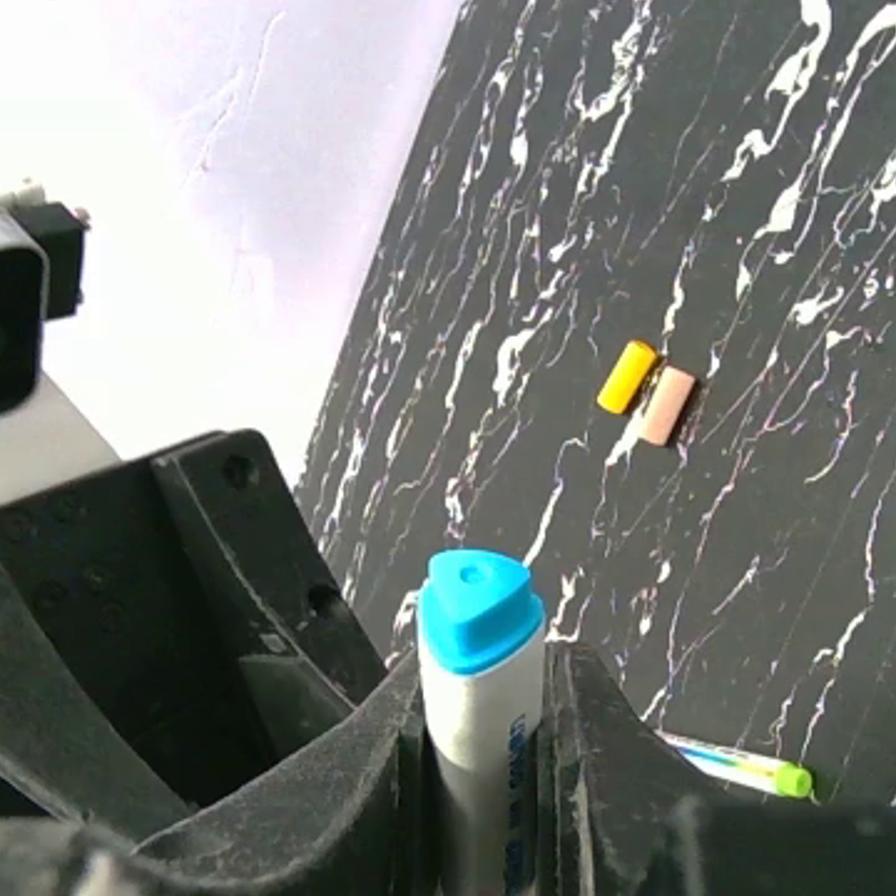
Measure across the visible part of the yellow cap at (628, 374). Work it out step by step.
Physical span ≈ 3.2 cm
Edge pixels: (607, 410), (646, 344)
Span in the image = √((646 − 607)² + (410 − 344)²) = 77 px
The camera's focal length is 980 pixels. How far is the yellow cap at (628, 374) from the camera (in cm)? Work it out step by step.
Depth = focal length × physical span / span in the image = 980 × 3.2 / 77 = 40.7 cm
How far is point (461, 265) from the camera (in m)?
0.592
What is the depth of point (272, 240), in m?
0.711
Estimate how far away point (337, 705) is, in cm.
18.7
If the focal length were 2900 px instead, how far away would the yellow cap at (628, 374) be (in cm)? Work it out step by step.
Depth = focal length × physical span / span in the image = 2900 × 3.2 / 77 = 120.5 cm
